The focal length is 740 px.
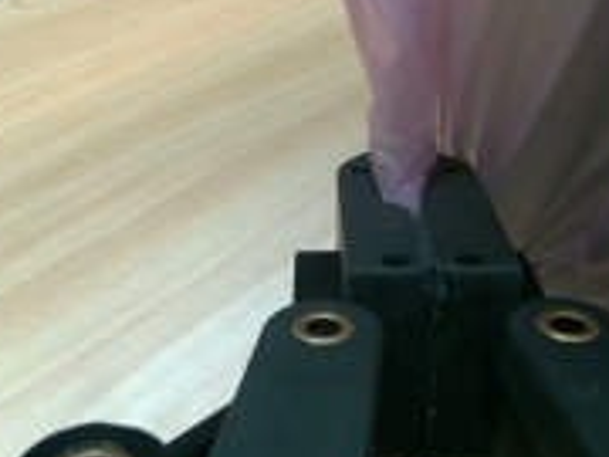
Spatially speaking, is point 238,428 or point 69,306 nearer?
point 238,428

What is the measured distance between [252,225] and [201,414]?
0.225 feet

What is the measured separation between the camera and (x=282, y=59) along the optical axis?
305 mm

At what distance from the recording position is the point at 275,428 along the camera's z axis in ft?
0.205

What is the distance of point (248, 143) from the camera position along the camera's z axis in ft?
0.895

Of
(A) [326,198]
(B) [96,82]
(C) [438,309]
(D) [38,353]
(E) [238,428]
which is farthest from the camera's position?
(B) [96,82]

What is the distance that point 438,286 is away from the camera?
0.280 feet

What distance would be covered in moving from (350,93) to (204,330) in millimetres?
122

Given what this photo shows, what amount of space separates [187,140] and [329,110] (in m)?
0.057

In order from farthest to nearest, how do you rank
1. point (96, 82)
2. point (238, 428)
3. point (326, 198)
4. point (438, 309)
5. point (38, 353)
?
point (96, 82) > point (326, 198) > point (38, 353) > point (438, 309) > point (238, 428)

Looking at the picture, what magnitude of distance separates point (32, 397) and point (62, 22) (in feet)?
0.561

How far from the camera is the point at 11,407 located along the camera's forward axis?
204mm

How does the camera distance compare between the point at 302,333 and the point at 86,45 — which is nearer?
the point at 302,333

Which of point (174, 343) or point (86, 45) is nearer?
point (174, 343)

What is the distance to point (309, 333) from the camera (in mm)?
77

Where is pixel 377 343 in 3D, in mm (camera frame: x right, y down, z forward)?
(7, 11, 74)

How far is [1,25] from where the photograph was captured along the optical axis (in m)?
0.307

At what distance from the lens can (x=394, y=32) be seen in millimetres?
106

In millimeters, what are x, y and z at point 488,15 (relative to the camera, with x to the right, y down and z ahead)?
(29, -34, 113)

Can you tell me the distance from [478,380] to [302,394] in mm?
29

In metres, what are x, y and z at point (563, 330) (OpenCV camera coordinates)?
(0.028, 0.011, 0.077)

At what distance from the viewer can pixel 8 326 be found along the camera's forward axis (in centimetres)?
21.9

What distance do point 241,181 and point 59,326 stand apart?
7.9 cm
